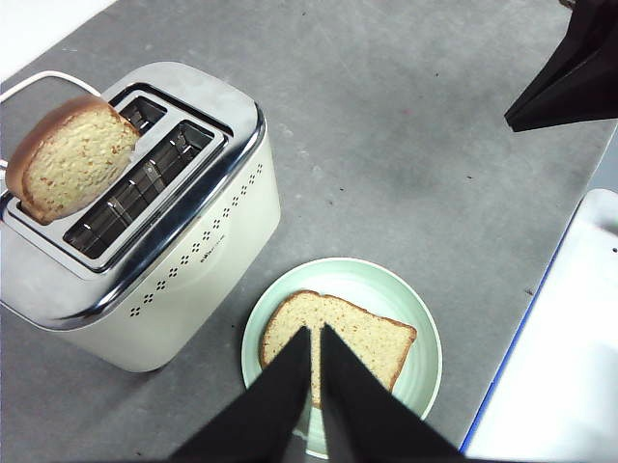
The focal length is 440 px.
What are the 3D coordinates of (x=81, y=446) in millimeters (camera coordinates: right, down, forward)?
(-229, 210, 430)

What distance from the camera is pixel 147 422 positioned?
0.439 meters

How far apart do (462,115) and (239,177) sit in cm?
39.2

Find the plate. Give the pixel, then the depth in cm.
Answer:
(422, 333), 47.1 cm

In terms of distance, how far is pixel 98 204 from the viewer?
348 mm

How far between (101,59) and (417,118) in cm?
49.6

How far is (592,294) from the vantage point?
0.493 m

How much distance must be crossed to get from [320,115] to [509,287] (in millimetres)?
342

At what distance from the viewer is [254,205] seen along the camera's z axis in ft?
1.401

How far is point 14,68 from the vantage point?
67.6cm

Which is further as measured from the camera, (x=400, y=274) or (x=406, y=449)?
(x=400, y=274)

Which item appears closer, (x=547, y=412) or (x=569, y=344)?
(x=547, y=412)

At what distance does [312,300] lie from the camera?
478mm

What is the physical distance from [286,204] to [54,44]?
1.609 feet

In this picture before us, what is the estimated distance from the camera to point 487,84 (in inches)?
25.81

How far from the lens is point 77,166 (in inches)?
13.87

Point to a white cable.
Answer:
[50,74]

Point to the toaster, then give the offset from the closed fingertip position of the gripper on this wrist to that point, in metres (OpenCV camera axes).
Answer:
[193, 251], offset (-0.103, -0.014, 0.240)

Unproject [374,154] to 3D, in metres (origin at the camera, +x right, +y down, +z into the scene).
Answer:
(0.078, -0.105, 0.594)

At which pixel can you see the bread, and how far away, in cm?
[367,336], 46.0 cm
